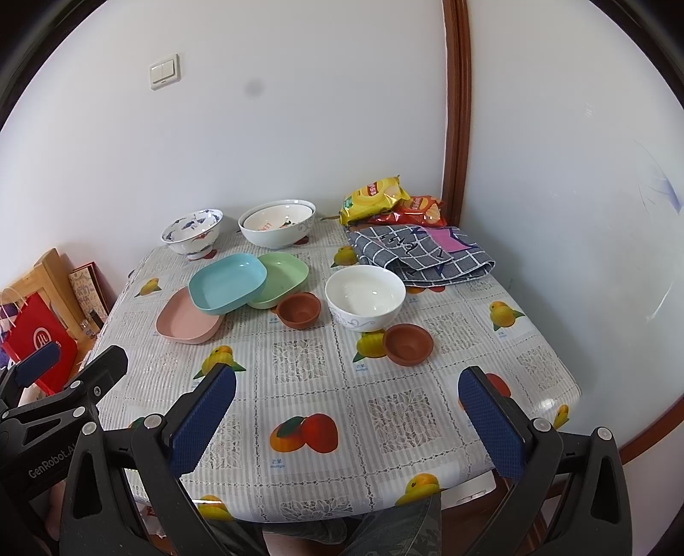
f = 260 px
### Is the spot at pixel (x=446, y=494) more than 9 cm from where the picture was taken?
Yes.

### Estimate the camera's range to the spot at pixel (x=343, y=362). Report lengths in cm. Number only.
36.4

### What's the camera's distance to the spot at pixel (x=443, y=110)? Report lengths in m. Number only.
0.614

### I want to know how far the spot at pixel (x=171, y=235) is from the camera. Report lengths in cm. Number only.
58.6

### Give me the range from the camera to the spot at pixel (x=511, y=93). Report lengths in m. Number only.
0.402

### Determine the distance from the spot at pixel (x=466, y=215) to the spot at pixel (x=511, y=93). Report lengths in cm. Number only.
41.7

